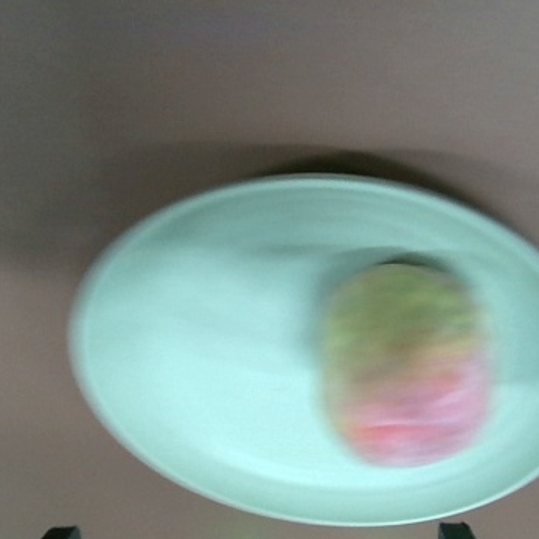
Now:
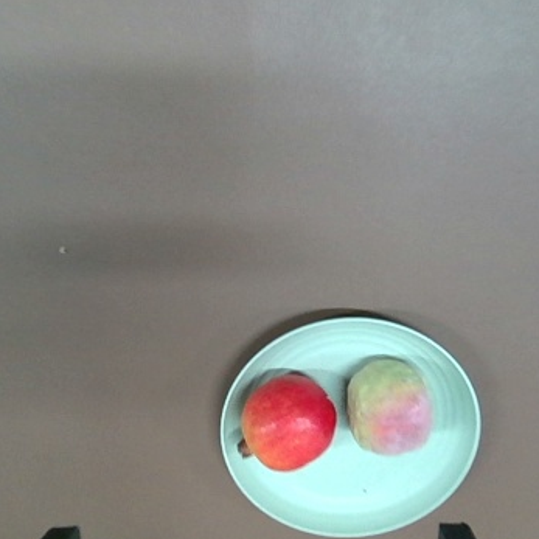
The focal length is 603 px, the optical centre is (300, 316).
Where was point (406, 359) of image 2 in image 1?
[450, 262]
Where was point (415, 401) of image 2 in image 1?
[455, 380]
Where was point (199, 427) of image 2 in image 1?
[75, 350]
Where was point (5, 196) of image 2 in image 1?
out of view
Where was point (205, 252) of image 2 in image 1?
out of view
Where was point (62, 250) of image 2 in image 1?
out of view
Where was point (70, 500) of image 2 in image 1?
out of view
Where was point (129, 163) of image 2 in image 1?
out of view
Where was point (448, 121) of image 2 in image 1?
out of view
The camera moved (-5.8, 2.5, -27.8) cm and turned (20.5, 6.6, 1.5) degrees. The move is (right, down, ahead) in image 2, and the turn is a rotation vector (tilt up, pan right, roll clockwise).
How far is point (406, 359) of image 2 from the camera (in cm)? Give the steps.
Same point in image 1: (450, 262)
Lens distortion: small
Without the rotation = (450, 262) rotated by (-20.5, -6.6, -1.5) degrees = (382, 478)
Parallax in y = 478 − 359 = 119 px
Pixels from centre = 478 − 316 = 162 px
Depth = (focal length × move down − pixels from centre × move ahead) / parallax = (603 × 2.5 − 162 × (-27.8)) / 119 = (1507.5 − (-4503.6)) / 119 = 6011.1 / 119 = 50.5 cm
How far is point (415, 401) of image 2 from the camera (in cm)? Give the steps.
Same point in image 1: (455, 380)
Lens distortion: small
Without the rotation = (455, 380) rotated by (-20.5, -6.6, -1.5) degrees = (399, 609)
Parallax in y = 609 − 401 = 208 px
Pixels from centre = 609 − 316 = 293 px
Depth = (focal length × move down − pixels from centre × move ahead) / parallax = (603 × 2.5 − 293 × (-27.8)) / 208 = (1507.5 − (-8145.4)) / 208 = 9652.9 / 208 = 46.4 cm
